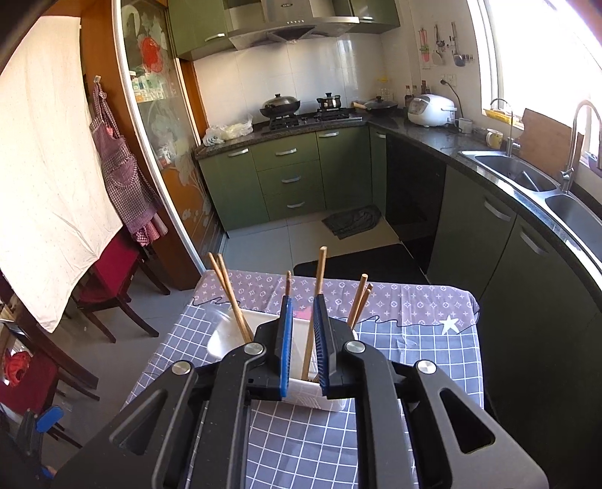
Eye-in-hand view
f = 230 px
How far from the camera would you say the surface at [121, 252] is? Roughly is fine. 1.1 metres.
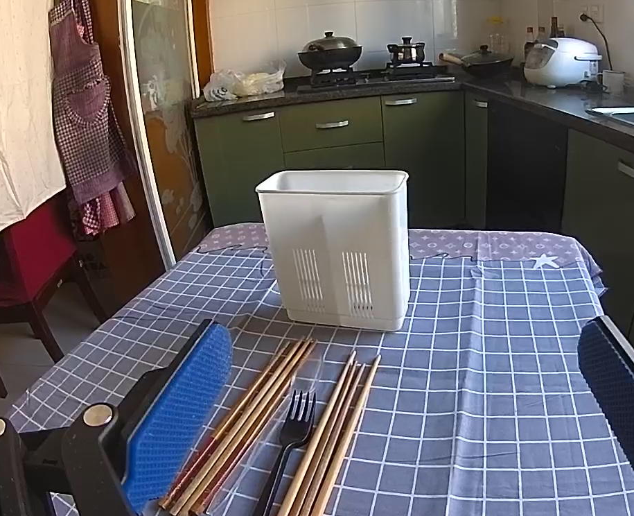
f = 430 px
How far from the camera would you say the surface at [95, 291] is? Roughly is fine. 1.8 metres.
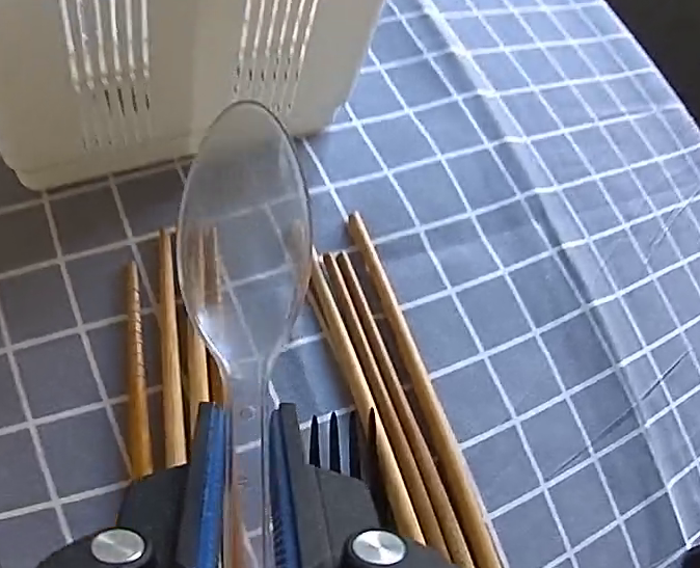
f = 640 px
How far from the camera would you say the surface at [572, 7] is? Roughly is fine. 0.4 metres.
